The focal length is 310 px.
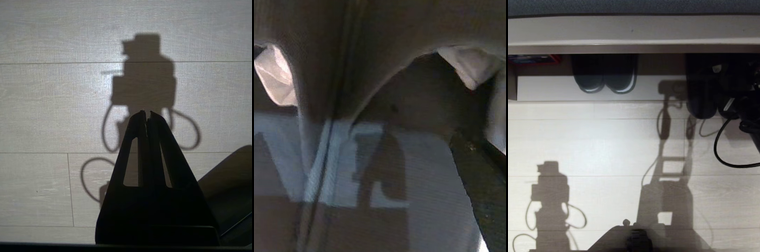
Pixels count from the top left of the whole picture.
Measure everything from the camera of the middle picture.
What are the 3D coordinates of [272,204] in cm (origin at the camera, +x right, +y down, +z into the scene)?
(-5.5, 4.0, 15.1)

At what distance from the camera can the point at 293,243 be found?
15.2 centimetres

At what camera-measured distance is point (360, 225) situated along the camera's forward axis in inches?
6.20

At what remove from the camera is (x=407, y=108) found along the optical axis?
161 millimetres

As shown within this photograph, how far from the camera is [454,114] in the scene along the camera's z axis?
0.549ft

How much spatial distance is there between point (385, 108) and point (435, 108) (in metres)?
0.025

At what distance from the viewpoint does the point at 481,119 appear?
0.172m

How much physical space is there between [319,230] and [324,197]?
1.7 centimetres

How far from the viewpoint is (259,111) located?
14.8 centimetres

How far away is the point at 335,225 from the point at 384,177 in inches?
1.40

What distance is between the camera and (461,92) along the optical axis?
0.556 feet

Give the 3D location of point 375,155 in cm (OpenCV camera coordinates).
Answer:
(-0.3, 1.5, 15.9)

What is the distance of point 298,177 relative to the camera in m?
0.153
